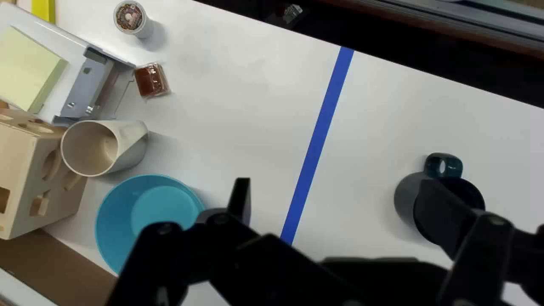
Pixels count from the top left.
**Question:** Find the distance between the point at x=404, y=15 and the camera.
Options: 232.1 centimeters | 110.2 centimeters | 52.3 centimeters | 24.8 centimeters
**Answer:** 52.3 centimeters

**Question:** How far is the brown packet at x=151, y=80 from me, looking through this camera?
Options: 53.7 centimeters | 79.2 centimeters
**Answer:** 53.7 centimeters

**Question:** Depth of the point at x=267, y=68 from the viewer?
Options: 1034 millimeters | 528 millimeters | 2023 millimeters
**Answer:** 528 millimeters

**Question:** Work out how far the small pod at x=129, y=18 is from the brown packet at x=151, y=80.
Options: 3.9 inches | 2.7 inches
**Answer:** 3.9 inches

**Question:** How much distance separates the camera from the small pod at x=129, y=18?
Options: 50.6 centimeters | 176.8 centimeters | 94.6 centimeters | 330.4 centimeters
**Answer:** 50.6 centimeters

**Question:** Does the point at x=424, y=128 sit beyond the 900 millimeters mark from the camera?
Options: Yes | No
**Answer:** No

